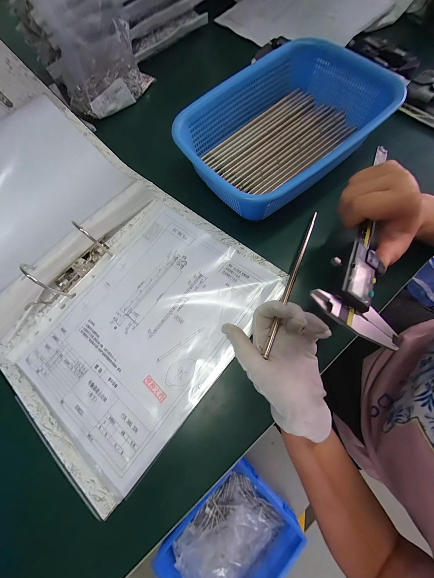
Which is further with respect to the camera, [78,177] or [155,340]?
[78,177]

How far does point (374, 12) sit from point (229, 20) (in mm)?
277

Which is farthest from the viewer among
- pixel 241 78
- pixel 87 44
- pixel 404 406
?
pixel 87 44

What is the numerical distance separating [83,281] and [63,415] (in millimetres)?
174

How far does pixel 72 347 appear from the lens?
0.974 feet

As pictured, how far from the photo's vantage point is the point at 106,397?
0.895ft

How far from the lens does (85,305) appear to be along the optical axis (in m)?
0.313

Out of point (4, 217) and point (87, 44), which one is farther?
point (87, 44)

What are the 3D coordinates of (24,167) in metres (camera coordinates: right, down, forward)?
(-0.296, -0.187, 0.343)

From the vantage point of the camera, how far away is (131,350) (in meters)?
0.289

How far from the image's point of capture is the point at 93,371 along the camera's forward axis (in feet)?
0.933

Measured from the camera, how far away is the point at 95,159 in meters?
0.361

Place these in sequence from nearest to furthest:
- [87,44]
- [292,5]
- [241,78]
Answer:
[241,78] → [87,44] → [292,5]

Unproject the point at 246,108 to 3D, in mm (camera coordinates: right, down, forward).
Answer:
(48, -301, 371)

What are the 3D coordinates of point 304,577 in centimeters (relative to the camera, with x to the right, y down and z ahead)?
(24.2, 80.1, 61.9)

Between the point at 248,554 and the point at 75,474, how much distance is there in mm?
817

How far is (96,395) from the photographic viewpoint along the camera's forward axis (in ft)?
0.903

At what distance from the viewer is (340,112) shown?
0.361 metres

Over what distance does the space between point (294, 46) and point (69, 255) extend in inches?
17.95

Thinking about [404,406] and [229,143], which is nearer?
[404,406]

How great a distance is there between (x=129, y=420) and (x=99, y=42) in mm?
618

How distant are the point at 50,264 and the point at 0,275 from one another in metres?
0.113

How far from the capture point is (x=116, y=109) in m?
0.435
